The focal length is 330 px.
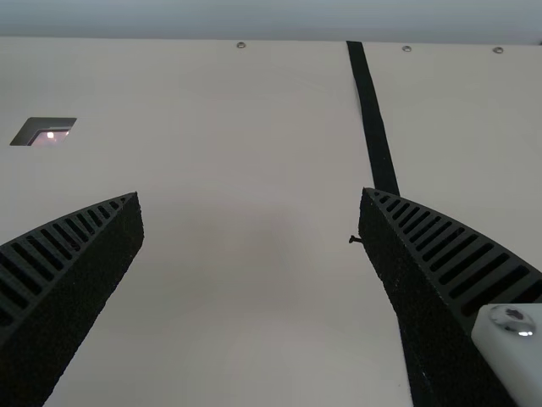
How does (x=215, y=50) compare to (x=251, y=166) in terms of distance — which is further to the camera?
(x=215, y=50)

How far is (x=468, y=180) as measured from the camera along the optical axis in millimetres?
352

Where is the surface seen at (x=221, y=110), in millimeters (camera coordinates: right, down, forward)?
(-64, -118, 425)

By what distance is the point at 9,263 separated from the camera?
78 millimetres

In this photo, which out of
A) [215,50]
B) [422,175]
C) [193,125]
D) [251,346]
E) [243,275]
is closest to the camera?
[251,346]

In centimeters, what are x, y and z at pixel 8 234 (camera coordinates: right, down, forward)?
(-25.2, 3.0, 31.5)

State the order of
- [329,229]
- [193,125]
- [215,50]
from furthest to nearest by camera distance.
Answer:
[215,50], [193,125], [329,229]

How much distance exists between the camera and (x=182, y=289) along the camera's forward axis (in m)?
0.282

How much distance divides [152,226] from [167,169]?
0.075 meters

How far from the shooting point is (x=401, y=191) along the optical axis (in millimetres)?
343

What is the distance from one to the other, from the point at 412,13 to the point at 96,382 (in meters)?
0.636

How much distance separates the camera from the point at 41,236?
3.42 inches

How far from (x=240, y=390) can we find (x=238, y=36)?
1.765 ft

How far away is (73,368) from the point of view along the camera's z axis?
246 millimetres

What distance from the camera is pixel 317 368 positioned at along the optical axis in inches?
9.64

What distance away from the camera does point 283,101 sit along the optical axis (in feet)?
1.427

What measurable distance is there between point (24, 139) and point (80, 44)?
0.729 feet

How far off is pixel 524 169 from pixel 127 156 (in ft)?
1.452

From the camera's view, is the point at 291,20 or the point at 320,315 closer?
the point at 320,315

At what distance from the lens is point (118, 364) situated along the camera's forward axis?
247 millimetres

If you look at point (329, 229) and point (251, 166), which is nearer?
point (329, 229)

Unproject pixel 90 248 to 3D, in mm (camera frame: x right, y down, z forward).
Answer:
(-49, 12, 89)

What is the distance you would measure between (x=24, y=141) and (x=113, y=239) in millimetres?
395
